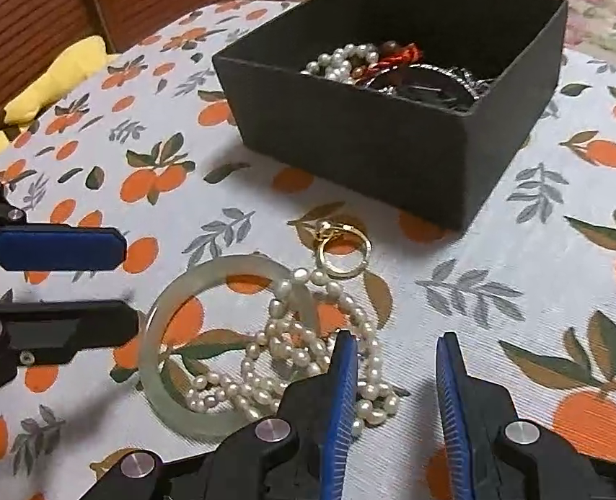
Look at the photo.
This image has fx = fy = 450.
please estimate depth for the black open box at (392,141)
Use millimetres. Roughly 151 millimetres from the viewpoint.
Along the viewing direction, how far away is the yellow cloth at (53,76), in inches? Close to 22.8 inches.
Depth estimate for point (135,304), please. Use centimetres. It's roughly 18.3 centimetres from the lens.
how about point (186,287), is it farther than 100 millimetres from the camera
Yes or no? yes
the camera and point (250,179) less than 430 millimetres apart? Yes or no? yes
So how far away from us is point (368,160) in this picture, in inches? 6.6 inches.
